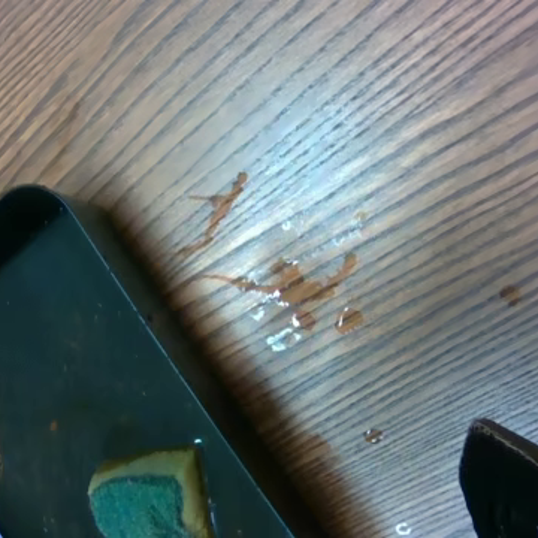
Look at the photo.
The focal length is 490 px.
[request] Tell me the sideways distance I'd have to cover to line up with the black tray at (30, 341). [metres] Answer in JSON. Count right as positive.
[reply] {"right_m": -0.108}
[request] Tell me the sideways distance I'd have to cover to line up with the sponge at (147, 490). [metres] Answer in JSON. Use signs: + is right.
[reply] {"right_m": -0.038}
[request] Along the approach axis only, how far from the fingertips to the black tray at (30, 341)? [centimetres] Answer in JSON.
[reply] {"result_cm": 14.9}
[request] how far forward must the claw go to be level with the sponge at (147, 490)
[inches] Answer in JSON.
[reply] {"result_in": 3.5}
